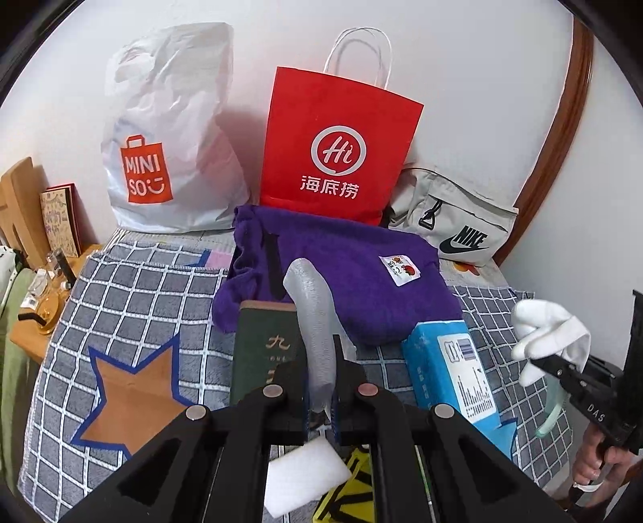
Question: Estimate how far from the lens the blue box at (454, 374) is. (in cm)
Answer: Around 23.2 cm.

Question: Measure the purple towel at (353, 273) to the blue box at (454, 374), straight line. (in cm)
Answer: roughly 21.2 cm

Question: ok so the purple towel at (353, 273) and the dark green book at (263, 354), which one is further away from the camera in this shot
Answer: the purple towel

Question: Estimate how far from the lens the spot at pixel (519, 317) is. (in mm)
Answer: It's about 159 mm away.

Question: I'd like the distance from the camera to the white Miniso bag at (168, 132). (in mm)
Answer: About 217 mm from the camera.

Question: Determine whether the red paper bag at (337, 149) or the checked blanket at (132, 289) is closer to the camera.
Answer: The checked blanket is nearer the lens.

